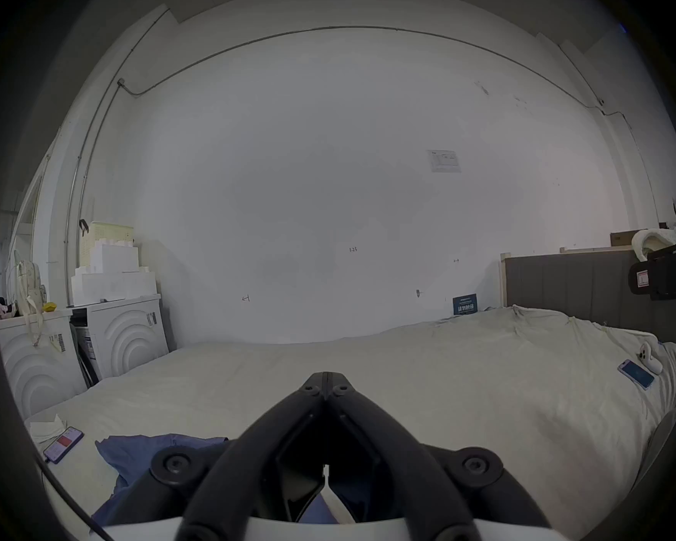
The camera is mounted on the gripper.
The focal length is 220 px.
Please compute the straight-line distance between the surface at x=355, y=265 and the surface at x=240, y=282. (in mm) My estimate is 665 mm.
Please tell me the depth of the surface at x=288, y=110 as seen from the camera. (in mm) About 1183 mm.
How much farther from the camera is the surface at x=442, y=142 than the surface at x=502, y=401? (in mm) 830 mm.
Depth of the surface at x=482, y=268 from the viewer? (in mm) I'd estimate 1178 mm.
